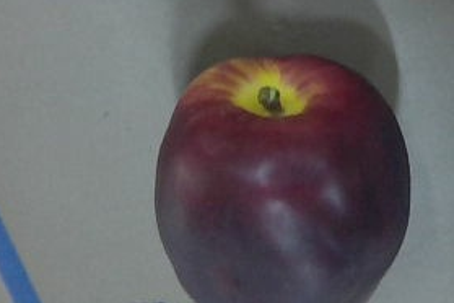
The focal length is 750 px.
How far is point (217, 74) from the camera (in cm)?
21.9
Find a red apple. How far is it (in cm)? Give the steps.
Position in the image: (285, 166)
Edges: (157, 202), (407, 202)
Span in pixels = 407 - 157 = 250 px
True span ≈ 7.1 cm
Distance = focal length · true span / span in pixels = 750 · 7.1 / 250 = 21.3 cm
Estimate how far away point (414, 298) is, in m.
0.292
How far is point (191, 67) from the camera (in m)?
0.252
